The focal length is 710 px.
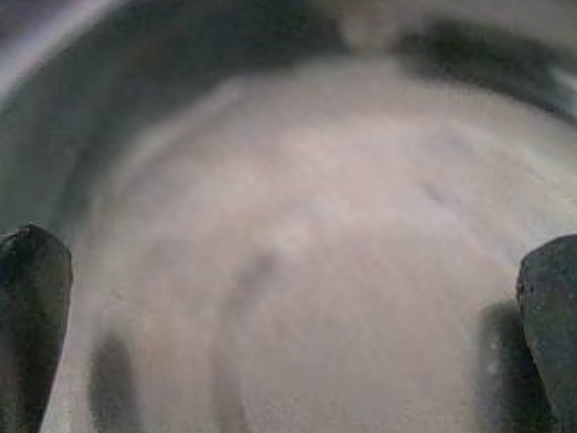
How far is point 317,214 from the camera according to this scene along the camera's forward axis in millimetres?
126

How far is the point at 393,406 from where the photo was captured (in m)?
0.11

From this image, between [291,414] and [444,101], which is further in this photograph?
[444,101]

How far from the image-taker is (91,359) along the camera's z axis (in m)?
0.11

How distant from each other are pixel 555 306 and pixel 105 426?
6.7 cm

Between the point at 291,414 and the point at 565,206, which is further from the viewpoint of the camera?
the point at 565,206

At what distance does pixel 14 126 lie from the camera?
0.11m

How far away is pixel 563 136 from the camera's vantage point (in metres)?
0.14

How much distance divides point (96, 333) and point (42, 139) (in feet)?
0.11

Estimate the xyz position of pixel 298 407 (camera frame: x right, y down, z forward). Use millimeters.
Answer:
(1, 30, 110)

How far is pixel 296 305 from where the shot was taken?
11.8 centimetres

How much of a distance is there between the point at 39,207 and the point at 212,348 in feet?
0.12

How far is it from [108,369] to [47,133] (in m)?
0.04

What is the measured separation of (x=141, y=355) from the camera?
4.43 inches

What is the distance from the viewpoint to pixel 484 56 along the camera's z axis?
13.9 cm

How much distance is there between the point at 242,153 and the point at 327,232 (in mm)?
23

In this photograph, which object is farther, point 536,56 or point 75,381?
point 536,56

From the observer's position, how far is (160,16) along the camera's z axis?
0.405ft

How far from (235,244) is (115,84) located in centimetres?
3.5

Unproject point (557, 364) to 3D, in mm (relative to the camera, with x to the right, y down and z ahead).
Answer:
(33, 19, 91)

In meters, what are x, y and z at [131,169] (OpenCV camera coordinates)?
(-0.028, -0.008, 0.124)
